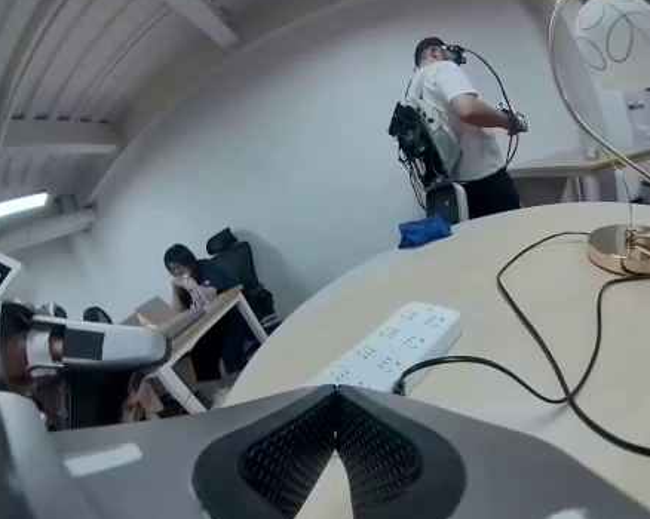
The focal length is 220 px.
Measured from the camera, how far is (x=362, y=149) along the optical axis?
160.1cm

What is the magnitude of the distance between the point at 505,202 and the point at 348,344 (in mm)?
1010

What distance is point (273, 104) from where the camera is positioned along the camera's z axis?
5.201 ft

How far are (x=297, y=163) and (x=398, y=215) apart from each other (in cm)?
88.4

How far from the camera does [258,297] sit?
5.445 ft

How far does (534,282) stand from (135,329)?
449mm

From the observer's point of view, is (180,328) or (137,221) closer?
(180,328)

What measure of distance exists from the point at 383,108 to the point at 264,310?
1786 millimetres

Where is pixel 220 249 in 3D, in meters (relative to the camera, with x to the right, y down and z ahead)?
(-0.907, -0.094, 1.864)

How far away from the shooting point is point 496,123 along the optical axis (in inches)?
27.29

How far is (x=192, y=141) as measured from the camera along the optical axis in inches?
68.19

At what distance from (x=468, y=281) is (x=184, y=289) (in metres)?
1.616

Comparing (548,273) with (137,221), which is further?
(137,221)

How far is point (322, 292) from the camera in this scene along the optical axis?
592 mm

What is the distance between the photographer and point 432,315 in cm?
25.6

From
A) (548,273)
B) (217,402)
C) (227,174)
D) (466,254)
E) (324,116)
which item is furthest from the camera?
(227,174)

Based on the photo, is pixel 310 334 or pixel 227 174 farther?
pixel 227 174

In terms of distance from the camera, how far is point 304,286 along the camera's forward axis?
1.965m

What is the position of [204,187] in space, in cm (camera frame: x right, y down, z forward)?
(-106.3, -64.4, 183.5)

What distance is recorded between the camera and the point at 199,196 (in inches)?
73.30

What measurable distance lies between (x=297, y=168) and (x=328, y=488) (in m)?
1.829

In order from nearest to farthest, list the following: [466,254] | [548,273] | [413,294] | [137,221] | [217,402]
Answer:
[548,273] → [413,294] → [466,254] → [217,402] → [137,221]

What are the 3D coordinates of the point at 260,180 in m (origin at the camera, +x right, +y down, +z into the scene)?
(-0.525, -0.648, 1.765)
